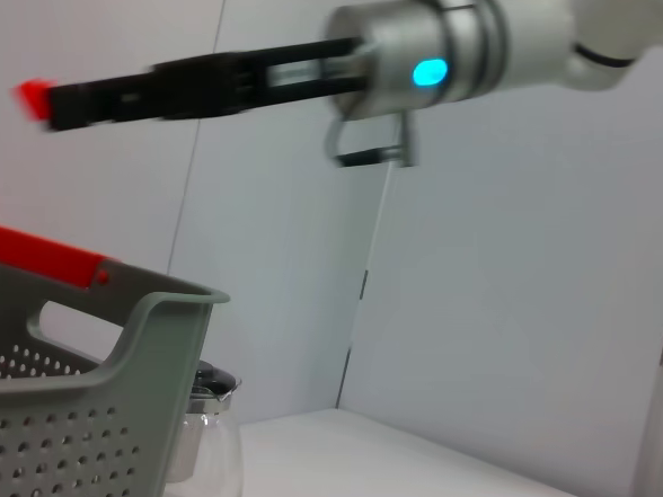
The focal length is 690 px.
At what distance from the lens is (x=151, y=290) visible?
1.325 ft

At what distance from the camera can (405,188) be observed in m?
1.016

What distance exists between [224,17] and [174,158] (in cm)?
15.2

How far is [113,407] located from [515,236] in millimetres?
724

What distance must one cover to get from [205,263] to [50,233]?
7.57 inches

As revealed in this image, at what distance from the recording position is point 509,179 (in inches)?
37.34

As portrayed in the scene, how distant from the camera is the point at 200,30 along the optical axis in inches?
25.79

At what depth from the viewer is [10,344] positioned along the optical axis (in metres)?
0.459

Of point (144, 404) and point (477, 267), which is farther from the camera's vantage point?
point (477, 267)

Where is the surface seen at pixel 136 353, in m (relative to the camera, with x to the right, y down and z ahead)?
(-0.086, 0.047, 0.304)

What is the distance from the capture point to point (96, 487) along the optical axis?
0.993 feet

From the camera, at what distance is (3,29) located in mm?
492

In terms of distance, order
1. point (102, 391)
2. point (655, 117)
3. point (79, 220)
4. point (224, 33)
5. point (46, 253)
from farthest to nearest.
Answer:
point (655, 117), point (224, 33), point (79, 220), point (46, 253), point (102, 391)

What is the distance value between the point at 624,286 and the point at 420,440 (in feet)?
1.081

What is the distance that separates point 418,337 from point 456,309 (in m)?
0.067

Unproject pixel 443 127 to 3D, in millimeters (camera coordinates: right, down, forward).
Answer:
(163, -176, 1003)

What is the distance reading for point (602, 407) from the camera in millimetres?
858

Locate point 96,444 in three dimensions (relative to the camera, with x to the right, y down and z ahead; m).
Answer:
(-0.102, 0.085, 0.298)

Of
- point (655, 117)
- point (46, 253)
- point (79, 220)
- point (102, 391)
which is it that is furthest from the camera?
point (655, 117)

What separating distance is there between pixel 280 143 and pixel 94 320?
30.3 cm

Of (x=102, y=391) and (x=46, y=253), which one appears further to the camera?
(x=46, y=253)

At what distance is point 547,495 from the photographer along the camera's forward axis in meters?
0.818
